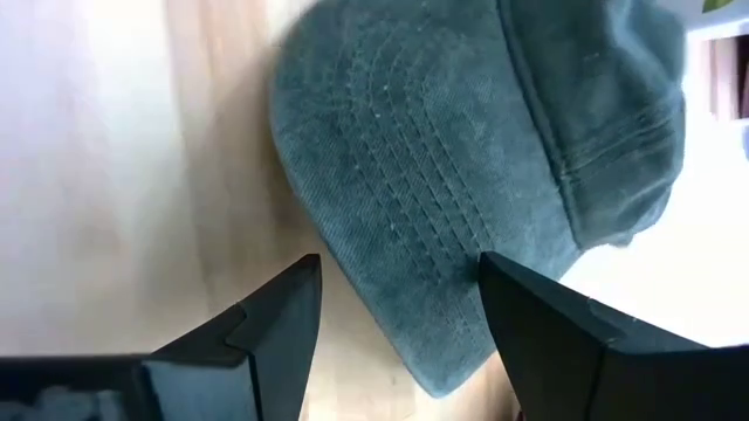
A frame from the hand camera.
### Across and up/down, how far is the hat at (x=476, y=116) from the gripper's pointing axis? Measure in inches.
right 0.8 in, up 1.6 in

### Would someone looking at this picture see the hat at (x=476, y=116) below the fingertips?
no

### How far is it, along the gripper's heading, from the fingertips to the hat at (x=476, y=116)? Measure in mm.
roughly 22 mm

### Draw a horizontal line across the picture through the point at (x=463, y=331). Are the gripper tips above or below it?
above

